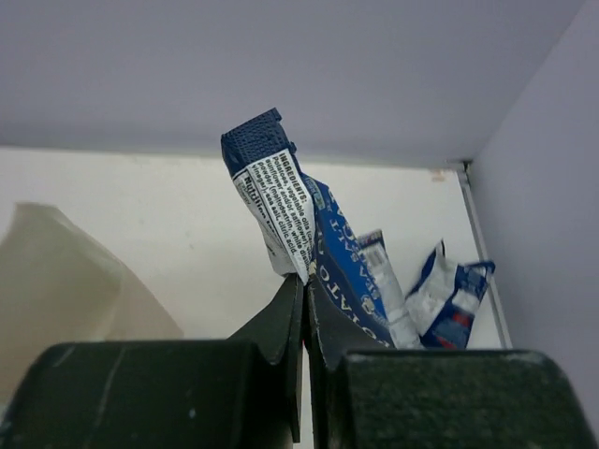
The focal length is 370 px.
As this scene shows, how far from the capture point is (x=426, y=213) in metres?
0.737

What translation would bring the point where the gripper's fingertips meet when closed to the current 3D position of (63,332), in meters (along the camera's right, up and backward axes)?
(-0.269, -0.095, -0.254)

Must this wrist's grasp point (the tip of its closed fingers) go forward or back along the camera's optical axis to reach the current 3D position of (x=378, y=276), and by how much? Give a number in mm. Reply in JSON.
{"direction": "forward", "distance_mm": 409}

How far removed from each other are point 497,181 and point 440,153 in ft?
0.438

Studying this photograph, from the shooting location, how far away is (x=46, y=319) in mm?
396

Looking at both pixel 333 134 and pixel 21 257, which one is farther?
pixel 333 134

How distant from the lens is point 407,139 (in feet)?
2.511

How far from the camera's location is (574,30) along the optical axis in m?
0.549

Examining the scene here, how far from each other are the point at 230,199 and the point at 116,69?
0.969 feet

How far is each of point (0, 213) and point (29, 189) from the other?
0.064m

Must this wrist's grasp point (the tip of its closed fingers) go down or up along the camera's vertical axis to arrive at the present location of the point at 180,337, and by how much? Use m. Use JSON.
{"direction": "down", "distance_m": 0.149}

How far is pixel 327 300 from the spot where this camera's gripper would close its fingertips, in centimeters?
4.0

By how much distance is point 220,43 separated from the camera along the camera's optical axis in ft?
1.927

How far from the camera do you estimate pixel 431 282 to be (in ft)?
2.024

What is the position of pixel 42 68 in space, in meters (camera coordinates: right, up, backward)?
(-0.455, 0.278, -0.626)

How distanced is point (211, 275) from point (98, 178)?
1.038ft

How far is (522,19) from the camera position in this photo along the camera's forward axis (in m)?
0.549

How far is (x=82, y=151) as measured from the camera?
29.64 inches

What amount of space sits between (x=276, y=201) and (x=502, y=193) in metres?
0.695

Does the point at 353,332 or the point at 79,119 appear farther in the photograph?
the point at 79,119

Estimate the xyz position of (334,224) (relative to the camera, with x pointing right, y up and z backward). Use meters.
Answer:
(0.011, 0.002, -0.143)

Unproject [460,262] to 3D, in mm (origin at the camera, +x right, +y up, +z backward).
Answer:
(286, -60, -686)

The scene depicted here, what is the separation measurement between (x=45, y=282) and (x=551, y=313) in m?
0.683

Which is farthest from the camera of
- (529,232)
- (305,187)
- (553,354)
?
(529,232)

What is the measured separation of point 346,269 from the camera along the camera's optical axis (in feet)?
0.479

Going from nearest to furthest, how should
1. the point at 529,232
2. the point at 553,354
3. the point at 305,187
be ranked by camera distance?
the point at 305,187 → the point at 553,354 → the point at 529,232

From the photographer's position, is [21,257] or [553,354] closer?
[21,257]
